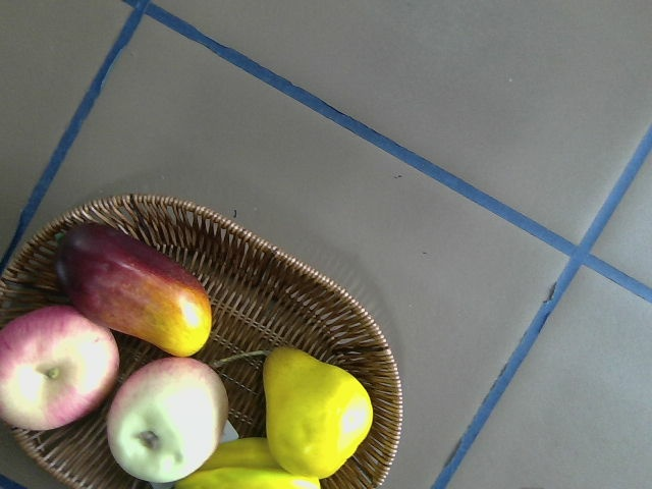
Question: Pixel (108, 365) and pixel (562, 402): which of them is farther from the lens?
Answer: Pixel (562, 402)

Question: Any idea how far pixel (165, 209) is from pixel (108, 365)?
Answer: 11.5 centimeters

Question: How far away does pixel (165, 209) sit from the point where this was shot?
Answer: 33.5 centimeters

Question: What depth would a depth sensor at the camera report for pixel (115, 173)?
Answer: 37.6 centimeters

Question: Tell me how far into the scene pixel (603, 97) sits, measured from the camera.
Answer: 37.1 centimeters

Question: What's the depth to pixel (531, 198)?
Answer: 37.6 centimeters

